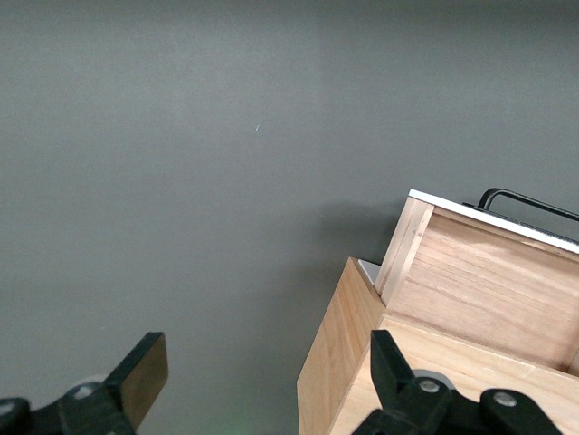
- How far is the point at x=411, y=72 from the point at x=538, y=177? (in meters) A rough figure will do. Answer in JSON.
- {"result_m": 0.27}
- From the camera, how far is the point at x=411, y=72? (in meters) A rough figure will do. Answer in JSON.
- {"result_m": 0.52}
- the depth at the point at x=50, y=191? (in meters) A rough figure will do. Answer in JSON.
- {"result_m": 0.55}
